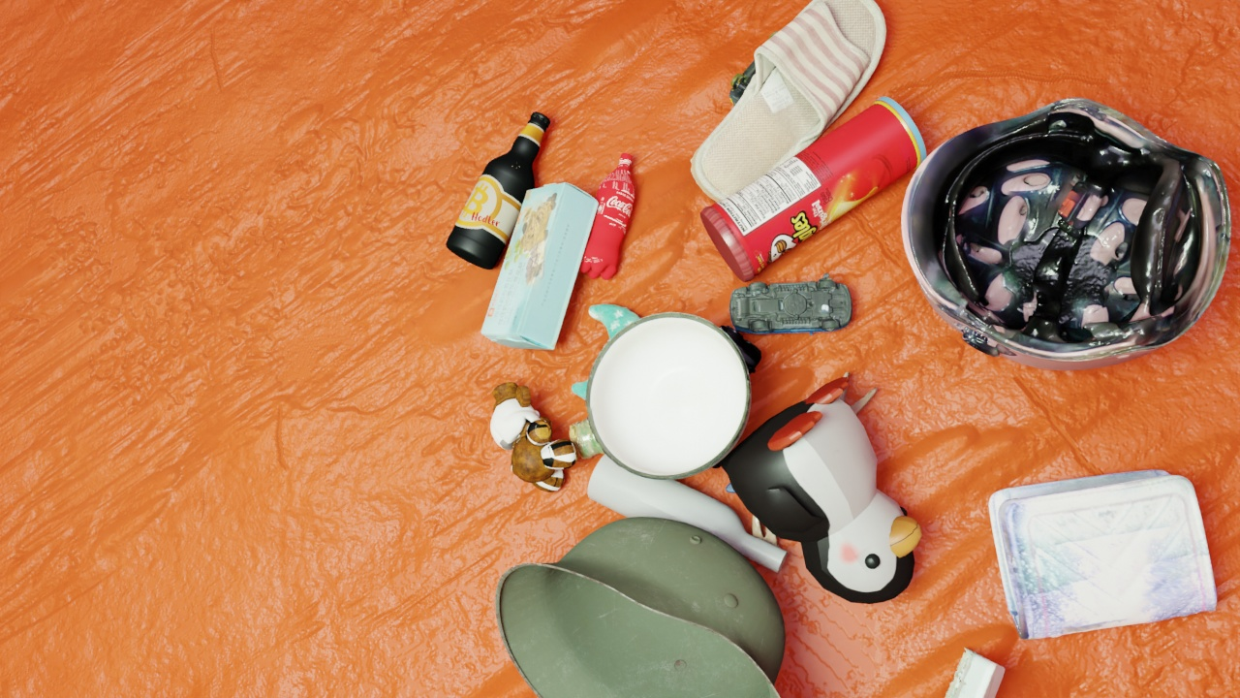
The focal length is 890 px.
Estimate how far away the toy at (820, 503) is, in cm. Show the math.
Edges: (790, 405), (882, 602)
Real span ≈ 19.5 cm
Span in the image = √((882 − 790)² + (602 − 405)²) = 217 px
Depth = focal length × real span ÷ span in the image = 890 × 19.5 ÷ 217 = 80.0 cm
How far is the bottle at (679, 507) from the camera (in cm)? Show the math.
Edges: (589, 480), (786, 552)
Real span ≈ 20.0 cm
Span in the image = √((786 − 589)² + (552 − 480)²) = 210 px
Depth = focal length × real span ÷ span in the image = 890 × 20.0 ÷ 210 = 84.8 cm
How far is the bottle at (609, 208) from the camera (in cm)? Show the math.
Edges: (627, 152), (600, 278)
Real span ≈ 13.8 cm
Span in the image = √((627 − 600)² + (278 − 152)²) = 129 px
Depth = focal length × real span ÷ span in the image = 890 × 13.8 ÷ 129 = 95.2 cm
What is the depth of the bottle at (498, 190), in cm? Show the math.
Edges: (539, 112), (469, 262)
Real span ≈ 18.3 cm
Span in the image = √((539 − 469)² + (262 − 112)²) = 166 px
Depth = focal length × real span ÷ span in the image = 890 × 18.3 ÷ 166 = 98.1 cm
